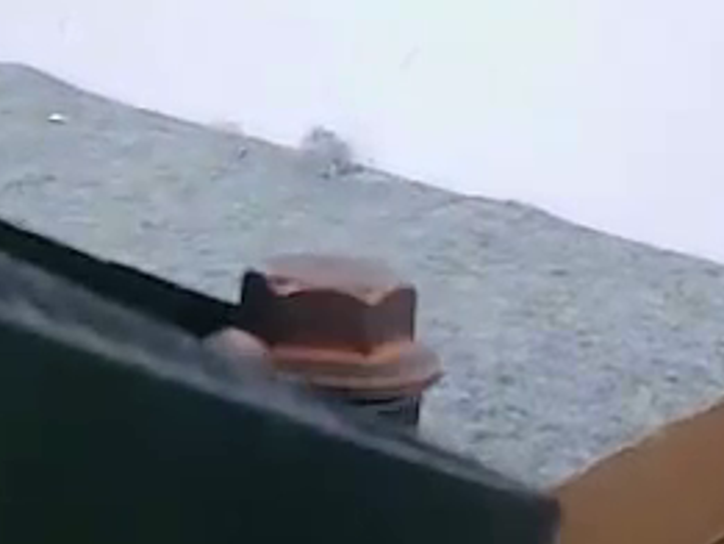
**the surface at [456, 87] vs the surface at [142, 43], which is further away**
The surface at [142, 43]

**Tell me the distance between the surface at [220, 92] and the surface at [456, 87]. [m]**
0.152m

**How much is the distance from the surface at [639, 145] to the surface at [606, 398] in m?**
0.175m

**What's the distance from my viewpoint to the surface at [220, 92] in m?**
0.670m

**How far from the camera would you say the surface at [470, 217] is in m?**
0.541m

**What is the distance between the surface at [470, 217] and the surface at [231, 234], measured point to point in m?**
0.103m

